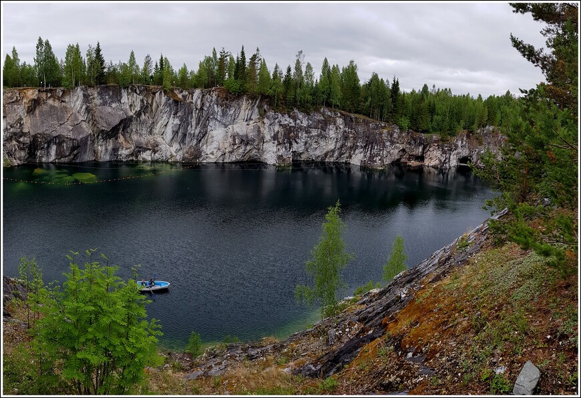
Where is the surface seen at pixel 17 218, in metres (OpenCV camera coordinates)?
(-35.57, 2.52, 50.25)

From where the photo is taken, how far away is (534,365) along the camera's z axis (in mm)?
10070

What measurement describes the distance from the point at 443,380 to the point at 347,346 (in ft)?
23.0

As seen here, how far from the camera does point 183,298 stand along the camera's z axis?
109ft

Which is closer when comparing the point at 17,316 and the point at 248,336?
the point at 17,316

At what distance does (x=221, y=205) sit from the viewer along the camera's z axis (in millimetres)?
63750

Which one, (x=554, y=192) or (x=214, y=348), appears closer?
(x=554, y=192)

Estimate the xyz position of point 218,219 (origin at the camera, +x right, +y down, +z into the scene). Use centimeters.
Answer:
(-1046, 292, 5631)

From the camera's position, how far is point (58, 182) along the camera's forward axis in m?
72.2

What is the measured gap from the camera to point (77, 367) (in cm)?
1134

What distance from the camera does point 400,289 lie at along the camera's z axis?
22.4 m

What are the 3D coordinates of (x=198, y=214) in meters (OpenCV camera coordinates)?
(-13.94, 2.31, 58.22)

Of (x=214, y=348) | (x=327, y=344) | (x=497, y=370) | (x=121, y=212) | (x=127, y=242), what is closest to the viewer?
(x=497, y=370)

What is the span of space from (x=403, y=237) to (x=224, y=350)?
109 feet

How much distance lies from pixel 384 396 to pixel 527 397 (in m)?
3.18

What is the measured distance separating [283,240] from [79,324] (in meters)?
36.1

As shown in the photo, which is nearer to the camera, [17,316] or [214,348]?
[17,316]

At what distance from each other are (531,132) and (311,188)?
6654cm

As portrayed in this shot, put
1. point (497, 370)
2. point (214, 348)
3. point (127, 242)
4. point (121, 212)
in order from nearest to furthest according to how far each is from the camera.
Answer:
point (497, 370), point (214, 348), point (127, 242), point (121, 212)

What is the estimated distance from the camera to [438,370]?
12141 millimetres

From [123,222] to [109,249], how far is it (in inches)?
401

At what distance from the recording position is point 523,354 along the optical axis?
10664 millimetres

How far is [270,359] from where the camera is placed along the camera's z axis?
2062cm
